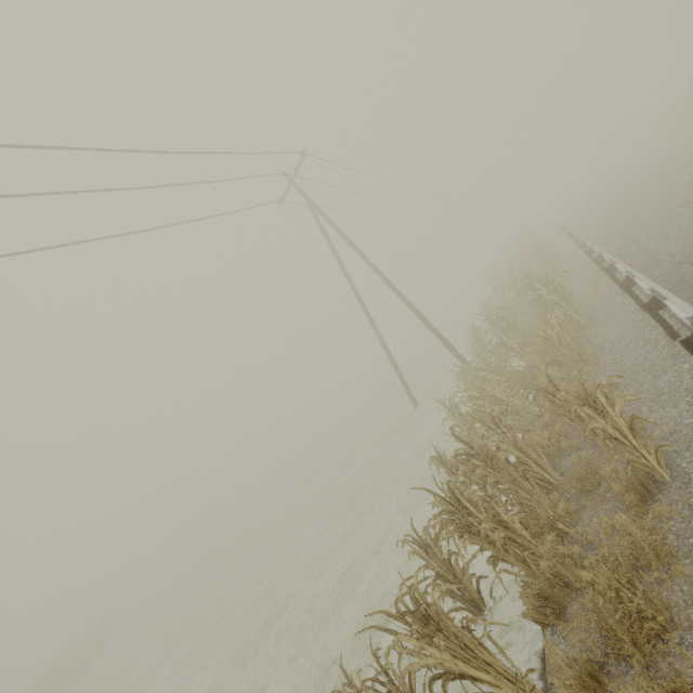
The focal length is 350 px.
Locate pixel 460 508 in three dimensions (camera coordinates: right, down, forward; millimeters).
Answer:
(1549, 2195, 4699)

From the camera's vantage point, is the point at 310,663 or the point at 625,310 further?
the point at 625,310

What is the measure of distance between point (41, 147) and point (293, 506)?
67.6ft

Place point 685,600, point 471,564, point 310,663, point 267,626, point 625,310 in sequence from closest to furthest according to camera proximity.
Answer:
point 685,600
point 471,564
point 310,663
point 625,310
point 267,626

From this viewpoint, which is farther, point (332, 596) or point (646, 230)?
point (646, 230)

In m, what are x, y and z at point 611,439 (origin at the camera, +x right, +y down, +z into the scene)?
(3.40, 1.19, 4.45)

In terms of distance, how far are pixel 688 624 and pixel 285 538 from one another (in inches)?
677

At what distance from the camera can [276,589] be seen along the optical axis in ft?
43.7

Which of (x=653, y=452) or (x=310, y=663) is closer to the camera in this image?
(x=653, y=452)

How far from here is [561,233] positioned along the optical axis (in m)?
26.4

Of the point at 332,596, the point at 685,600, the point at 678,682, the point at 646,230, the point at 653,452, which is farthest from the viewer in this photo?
the point at 646,230

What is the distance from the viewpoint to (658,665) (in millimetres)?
3092

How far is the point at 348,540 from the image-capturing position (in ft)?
39.9

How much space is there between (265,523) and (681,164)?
99.2 ft

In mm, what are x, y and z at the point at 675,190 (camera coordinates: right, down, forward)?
(12752, -6071, 13445)

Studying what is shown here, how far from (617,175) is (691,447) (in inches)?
1336

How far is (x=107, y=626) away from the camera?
102ft

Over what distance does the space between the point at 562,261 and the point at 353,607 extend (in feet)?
53.6
